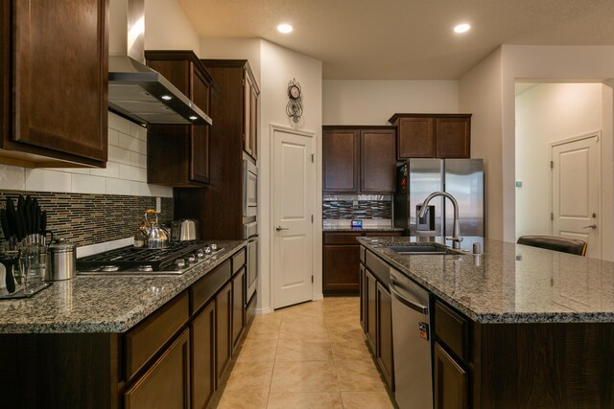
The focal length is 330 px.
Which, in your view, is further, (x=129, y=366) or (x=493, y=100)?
(x=493, y=100)

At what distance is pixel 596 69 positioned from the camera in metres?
3.94

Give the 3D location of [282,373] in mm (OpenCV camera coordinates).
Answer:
(-175, 1211, 2383)

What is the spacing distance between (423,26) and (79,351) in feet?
13.0

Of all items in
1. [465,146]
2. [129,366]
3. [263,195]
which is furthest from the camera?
[465,146]

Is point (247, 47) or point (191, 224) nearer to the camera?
point (191, 224)

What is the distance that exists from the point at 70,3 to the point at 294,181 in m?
2.94

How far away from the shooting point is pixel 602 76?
3.93 metres

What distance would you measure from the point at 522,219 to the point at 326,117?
377 cm

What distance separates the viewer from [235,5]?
311 cm

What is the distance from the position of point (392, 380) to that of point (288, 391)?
2.33 ft

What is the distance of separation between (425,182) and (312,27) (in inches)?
88.2

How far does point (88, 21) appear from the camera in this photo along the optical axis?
1.23 m

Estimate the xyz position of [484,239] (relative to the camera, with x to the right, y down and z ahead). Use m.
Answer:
(1.49, 0.30, 2.79)

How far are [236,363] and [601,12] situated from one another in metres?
4.69

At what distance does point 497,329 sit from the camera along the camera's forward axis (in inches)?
36.7

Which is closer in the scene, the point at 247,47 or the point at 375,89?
the point at 247,47

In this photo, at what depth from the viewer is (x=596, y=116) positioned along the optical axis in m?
4.21

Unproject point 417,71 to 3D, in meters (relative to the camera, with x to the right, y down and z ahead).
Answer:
(1.58, -1.91, 4.75)

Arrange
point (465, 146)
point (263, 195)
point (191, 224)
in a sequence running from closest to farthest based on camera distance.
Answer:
point (191, 224) → point (263, 195) → point (465, 146)

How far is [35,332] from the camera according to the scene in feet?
2.80

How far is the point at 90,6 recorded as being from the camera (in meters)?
1.24

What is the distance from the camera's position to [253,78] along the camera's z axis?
11.3ft
